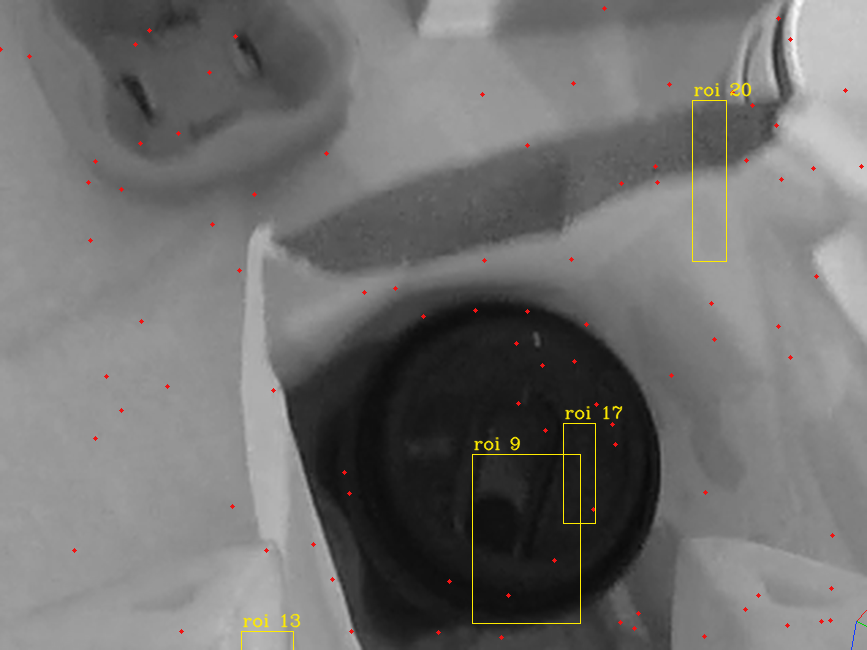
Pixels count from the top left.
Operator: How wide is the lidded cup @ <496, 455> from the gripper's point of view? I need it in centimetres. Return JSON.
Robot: {"result_cm": 9}
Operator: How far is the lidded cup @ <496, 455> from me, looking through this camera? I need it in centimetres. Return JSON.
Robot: {"result_cm": 28}
